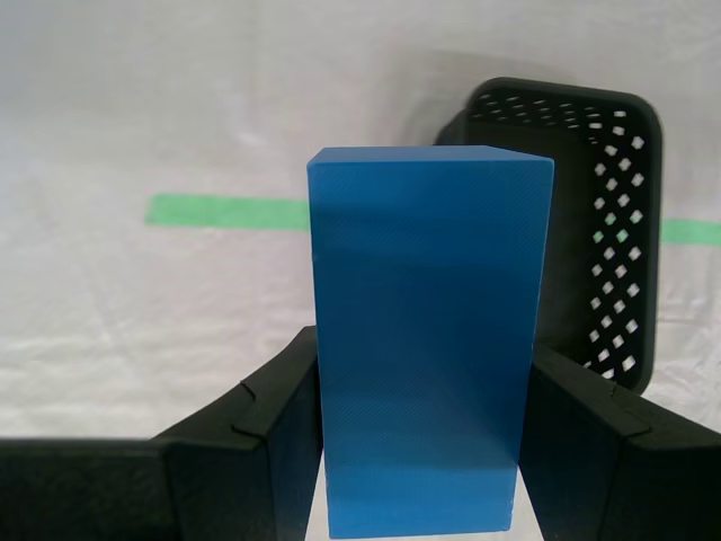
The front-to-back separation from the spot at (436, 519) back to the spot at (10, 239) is 14.8 cm.
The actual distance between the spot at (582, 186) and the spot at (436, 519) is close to 29.4 cm.
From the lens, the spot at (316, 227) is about 7.4 cm away.
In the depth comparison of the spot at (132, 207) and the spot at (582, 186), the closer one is the spot at (132, 207).
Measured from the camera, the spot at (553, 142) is 31.7 cm away.
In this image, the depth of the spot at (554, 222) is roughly 32.0 cm.
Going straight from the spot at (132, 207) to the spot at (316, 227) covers 22.7 cm.
